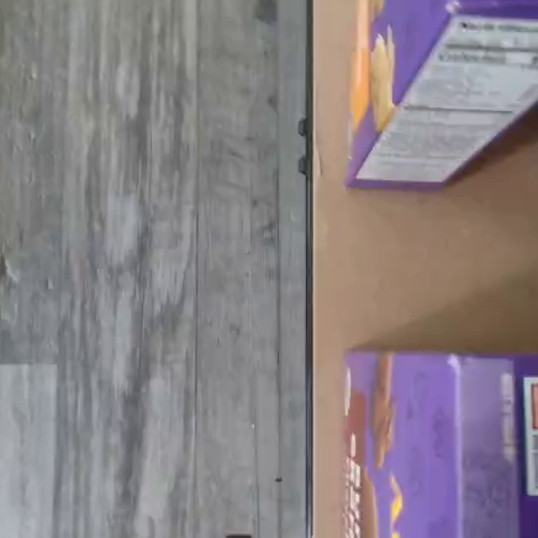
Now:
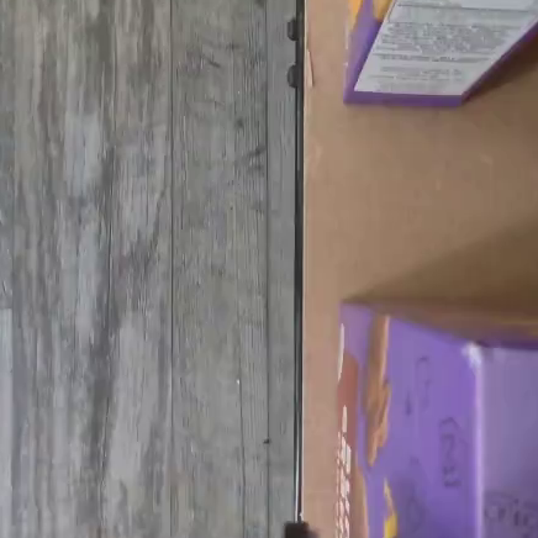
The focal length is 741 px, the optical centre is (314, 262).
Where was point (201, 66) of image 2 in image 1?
[223, 155]
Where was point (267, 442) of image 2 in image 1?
[278, 480]
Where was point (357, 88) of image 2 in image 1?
[358, 176]
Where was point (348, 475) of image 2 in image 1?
[358, 488]
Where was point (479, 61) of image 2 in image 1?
[455, 158]
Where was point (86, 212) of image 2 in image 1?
[123, 279]
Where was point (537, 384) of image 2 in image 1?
[493, 379]
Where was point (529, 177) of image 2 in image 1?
[500, 247]
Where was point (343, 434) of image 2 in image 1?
[352, 458]
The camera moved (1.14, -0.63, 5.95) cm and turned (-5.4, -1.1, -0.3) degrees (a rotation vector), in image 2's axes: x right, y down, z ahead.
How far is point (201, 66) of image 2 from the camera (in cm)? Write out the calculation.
In image 1: (223, 155)
Lens distortion: small
With the camera's turn undone = (223, 155) rotated by (5.4, 1.1, 0.3) degrees = (237, 82)
Parallax in x = 237 - 201 = 36 px
Pixels from centre = 237 - 314 = -77 px
Depth = (focal length × move right - pixels from centre × move ahead) / parallax = (741 × 1.14 - (-77) × 5.95) / 36 = (844.74 - (-458.15)) / 36 = 1302.89 / 36 = 36.2 cm
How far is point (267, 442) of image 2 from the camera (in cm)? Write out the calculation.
In image 1: (278, 480)
Lens distortion: small
With the camera's turn undone = (278, 480) rotated by (5.4, 1.1, 0.3) degrees = (292, 406)
Parallax in y = 406 - 442 = -36 px
Pixels from centre = 406 - 262 = 144 px
Depth = (focal length × move down - pixels from centre × move ahead) / parallax = (741 × (-0.63) - 144 × 5.95) / (-36) = (-466.83 - 856.8) / (-36) = -1323.63 / (-36) = 36.8 cm
